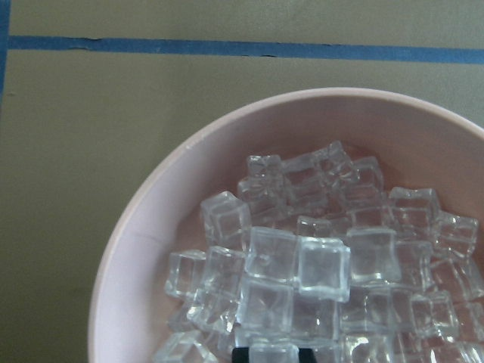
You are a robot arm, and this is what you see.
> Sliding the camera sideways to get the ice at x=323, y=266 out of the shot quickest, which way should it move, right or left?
left
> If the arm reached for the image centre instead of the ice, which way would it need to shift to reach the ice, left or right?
right
